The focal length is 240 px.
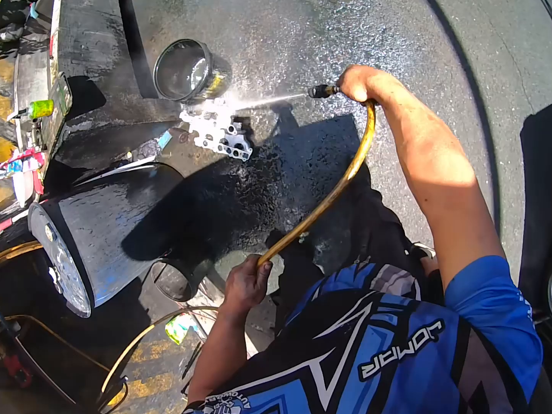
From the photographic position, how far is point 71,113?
23.77 inches

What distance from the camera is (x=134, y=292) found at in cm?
148.4

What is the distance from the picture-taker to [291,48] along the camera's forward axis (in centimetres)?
105.3

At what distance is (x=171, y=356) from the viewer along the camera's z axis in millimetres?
1591

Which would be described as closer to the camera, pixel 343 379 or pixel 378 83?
pixel 343 379

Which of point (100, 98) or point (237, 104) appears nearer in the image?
point (100, 98)

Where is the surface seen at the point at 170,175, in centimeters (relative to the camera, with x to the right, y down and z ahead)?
(-68.3, -21.1, 141.4)

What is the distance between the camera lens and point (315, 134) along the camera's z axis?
115.8 centimetres

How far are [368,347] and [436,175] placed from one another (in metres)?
0.215

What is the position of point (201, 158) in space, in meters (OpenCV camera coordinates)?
(-0.450, -0.296, 1.374)

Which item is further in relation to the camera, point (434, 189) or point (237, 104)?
point (237, 104)

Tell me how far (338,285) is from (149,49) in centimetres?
182.7

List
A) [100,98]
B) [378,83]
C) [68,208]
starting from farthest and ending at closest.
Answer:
[100,98], [68,208], [378,83]

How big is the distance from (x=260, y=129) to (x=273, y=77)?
0.304 meters

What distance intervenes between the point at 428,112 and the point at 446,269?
0.215 meters

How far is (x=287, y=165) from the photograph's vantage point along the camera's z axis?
4.083 feet

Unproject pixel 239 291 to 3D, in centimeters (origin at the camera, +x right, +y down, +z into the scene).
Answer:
(-7.1, 16.4, 43.6)

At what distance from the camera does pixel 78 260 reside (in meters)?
0.630

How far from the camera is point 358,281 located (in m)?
0.489

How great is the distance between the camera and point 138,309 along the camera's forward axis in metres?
1.467

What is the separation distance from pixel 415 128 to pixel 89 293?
111.6 cm

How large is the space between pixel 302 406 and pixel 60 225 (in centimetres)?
96.1

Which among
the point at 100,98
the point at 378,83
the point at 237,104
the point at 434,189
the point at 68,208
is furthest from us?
the point at 237,104
